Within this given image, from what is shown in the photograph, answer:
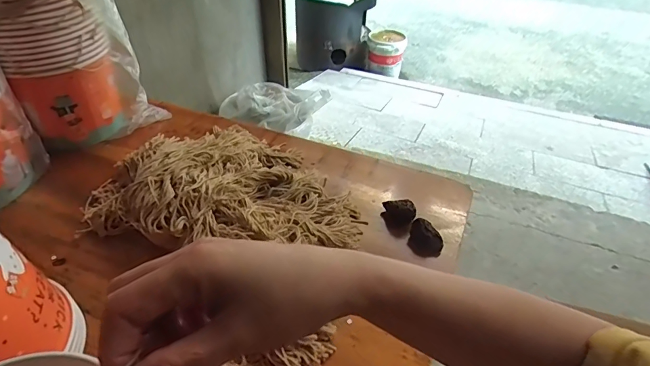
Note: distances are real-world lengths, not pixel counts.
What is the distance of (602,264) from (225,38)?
1434 millimetres

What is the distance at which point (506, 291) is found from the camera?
0.288 m

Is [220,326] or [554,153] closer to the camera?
[220,326]

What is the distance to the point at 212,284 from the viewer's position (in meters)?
0.190

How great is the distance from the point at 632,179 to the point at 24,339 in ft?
7.239

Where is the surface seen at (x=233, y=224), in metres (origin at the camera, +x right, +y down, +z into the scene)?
(-0.099, 0.045, 0.438)

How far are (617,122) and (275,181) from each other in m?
2.464

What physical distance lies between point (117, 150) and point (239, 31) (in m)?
0.902

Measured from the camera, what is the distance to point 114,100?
2.091 ft

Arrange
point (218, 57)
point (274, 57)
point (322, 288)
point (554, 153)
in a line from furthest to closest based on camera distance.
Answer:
point (554, 153) > point (274, 57) > point (218, 57) > point (322, 288)

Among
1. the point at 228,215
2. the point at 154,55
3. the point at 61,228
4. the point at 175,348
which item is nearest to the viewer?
the point at 175,348

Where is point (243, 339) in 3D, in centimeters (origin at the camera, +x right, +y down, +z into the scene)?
(-3.8, 7.3, 19.0)

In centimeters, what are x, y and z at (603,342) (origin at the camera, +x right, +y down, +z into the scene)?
(18.1, 10.4, 26.3)

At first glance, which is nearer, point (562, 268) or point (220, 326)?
point (220, 326)

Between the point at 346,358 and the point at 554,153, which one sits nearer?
the point at 346,358

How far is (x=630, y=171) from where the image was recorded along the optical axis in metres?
1.882

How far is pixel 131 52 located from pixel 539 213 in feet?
4.719

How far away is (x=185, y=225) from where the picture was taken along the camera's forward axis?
43.7cm

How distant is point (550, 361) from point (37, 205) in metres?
0.595

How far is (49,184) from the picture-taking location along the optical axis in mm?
565

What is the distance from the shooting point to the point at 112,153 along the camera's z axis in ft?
2.037

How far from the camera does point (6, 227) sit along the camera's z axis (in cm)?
49.6

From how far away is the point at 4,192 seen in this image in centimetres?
52.4
